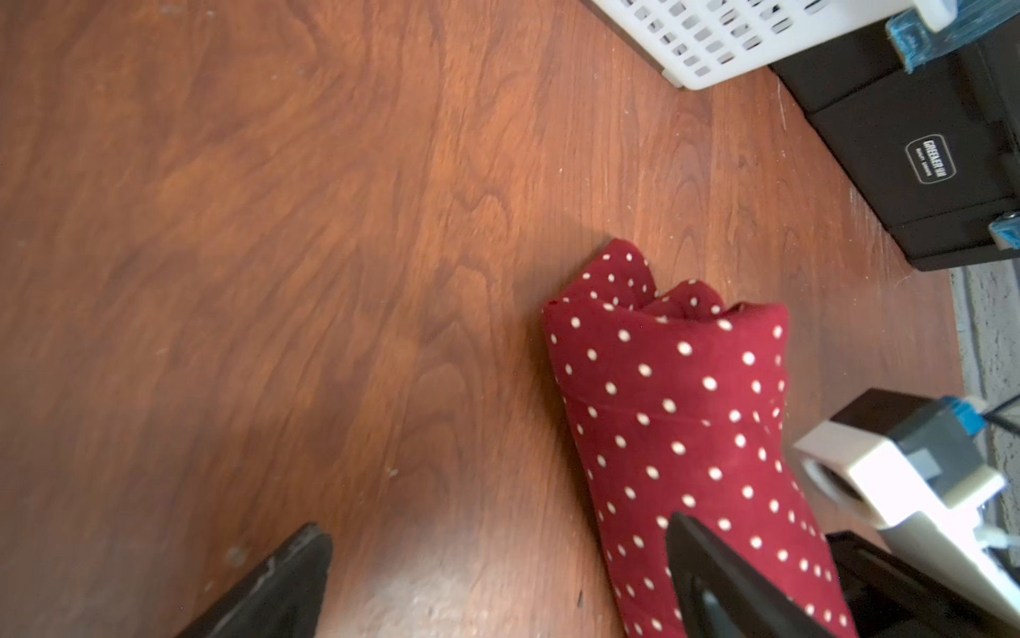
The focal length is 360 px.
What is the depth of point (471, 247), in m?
0.14
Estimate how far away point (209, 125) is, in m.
0.11
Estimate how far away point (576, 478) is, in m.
0.15
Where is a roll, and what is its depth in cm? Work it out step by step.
Pixel: (673, 414)
Edges: (582, 471), (781, 428)
Size in the image = sqrt((781 - 582)^2 + (471 - 428)^2) = 204 px
Physical size ≈ 7.3 cm
Depth = focal length * physical size / size in the image = 360 * 7.3 / 204 = 12.9 cm
